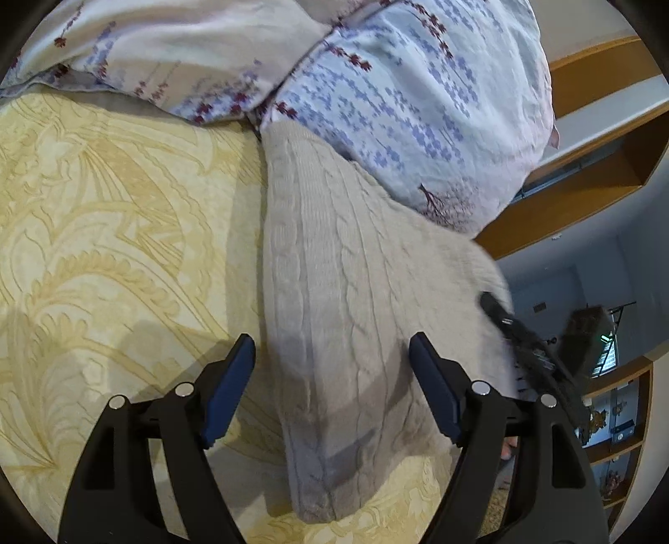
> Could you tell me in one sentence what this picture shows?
An open black gripper reaches toward a cream cable-knit garment lying on a yellow patterned bedspread beside floral-print bedding, with another dark gripper-like device and wooden shelves off to the right.
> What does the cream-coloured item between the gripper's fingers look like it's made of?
Cable-knit fabric
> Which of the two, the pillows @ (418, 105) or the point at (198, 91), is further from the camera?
The pillows @ (418, 105).
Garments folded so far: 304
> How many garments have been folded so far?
304 garments
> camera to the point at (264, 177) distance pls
175 mm.
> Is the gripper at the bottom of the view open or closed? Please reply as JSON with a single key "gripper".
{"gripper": "open"}
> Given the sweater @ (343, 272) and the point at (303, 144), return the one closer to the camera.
The sweater @ (343, 272).
